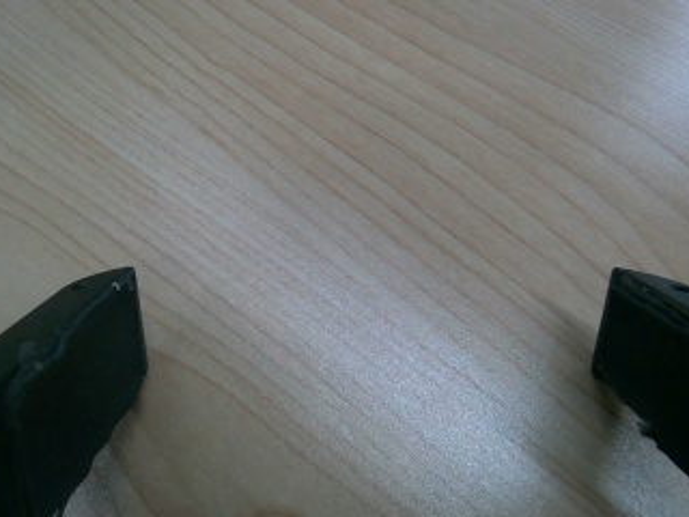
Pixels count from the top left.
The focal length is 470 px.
more distant: pixel x=46, y=345 or pixel x=397, y=418:
pixel x=397, y=418
more distant: pixel x=386, y=403 or pixel x=291, y=201:
pixel x=291, y=201
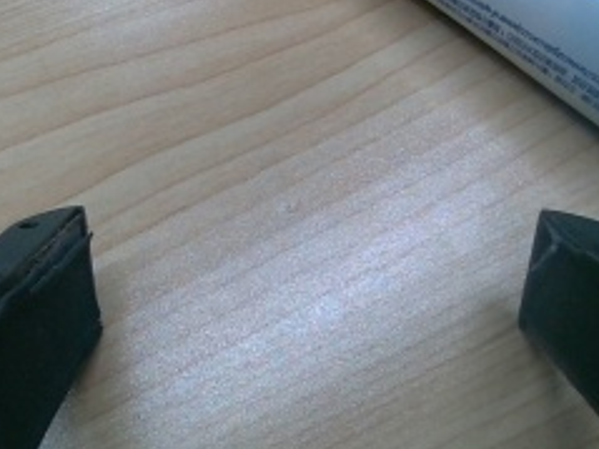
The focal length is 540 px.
more distant: pixel x=209, y=56 or pixel x=419, y=259:
pixel x=209, y=56
more distant: pixel x=159, y=289 or pixel x=500, y=94:
pixel x=500, y=94
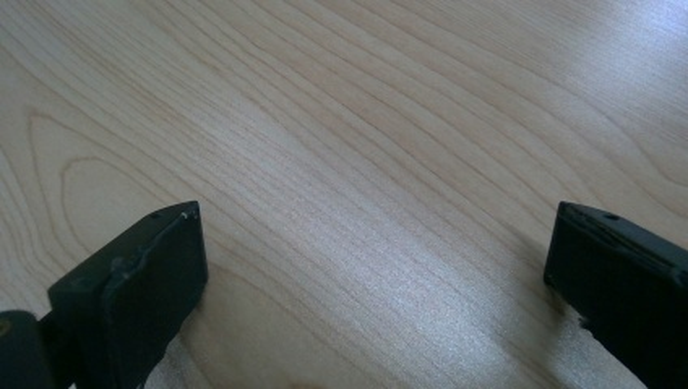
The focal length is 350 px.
more distant: pixel x=117, y=226 or pixel x=224, y=21:
pixel x=224, y=21
more distant: pixel x=497, y=75 or pixel x=297, y=284:
pixel x=497, y=75
